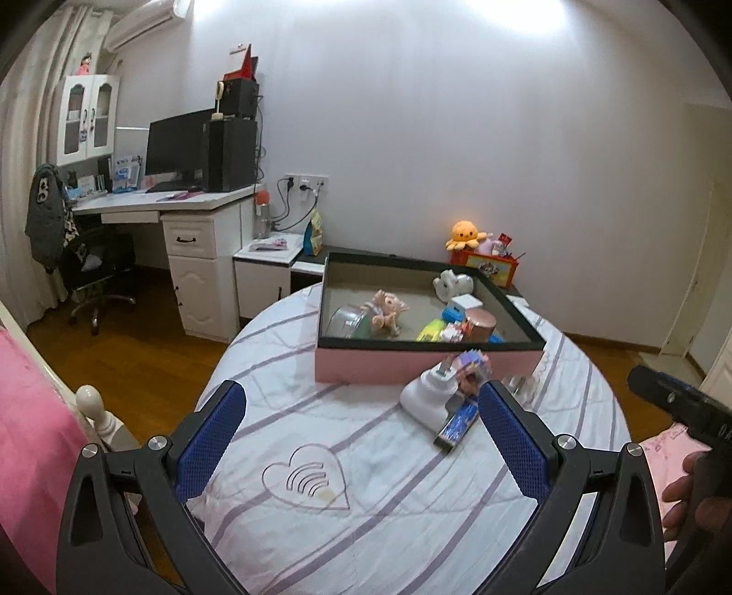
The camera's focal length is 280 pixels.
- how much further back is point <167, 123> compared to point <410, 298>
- 646 mm
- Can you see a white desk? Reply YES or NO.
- YES
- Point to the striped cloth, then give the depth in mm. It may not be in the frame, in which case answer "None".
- <366, 457>, 213 mm
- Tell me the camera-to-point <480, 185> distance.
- 1324 mm
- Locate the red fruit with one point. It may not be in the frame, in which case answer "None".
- None
